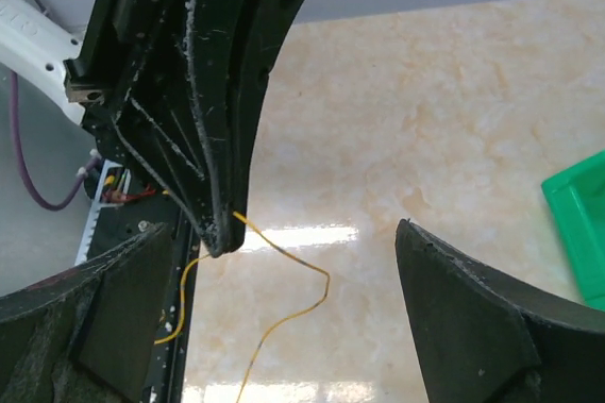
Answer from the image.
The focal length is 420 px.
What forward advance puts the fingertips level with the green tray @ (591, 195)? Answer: 176 mm.
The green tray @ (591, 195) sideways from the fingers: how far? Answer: Right: 308 mm.
